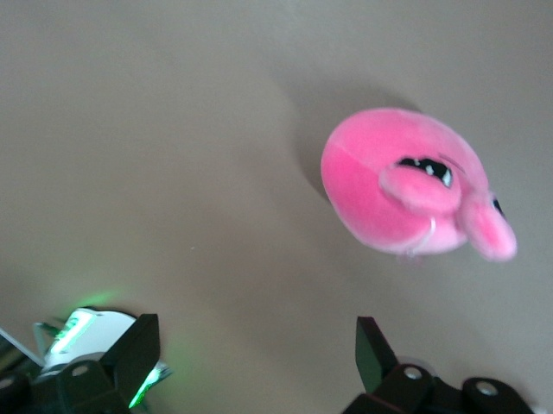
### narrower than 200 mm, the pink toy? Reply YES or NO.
YES

